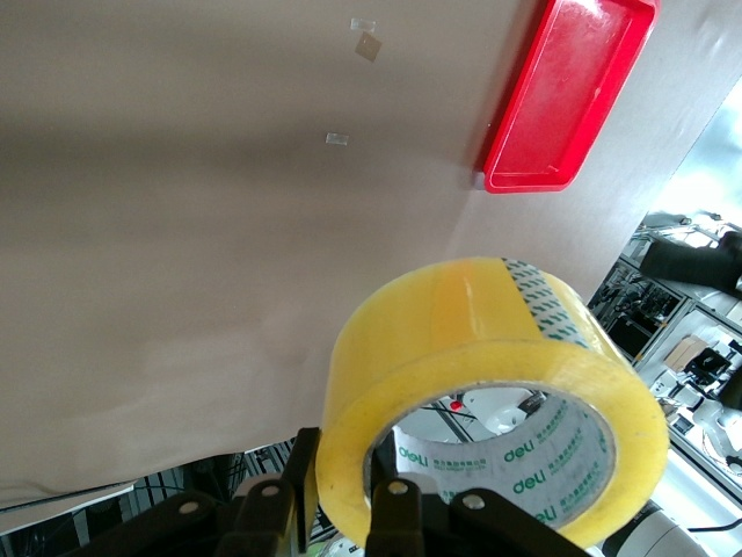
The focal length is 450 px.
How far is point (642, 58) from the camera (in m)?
0.849
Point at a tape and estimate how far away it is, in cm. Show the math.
Position in the image: (467, 324)
Opposite edges: (325, 401), (656, 404)
Size in pixels = √((656 − 325)² + (404 − 401)²) = 331 px
True size ≈ 10.0 cm
Depth = focal length × true size ÷ size in pixels = 450 × 10.0 ÷ 331 = 13.6 cm
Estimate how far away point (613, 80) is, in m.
0.830
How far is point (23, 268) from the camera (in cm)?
46.2
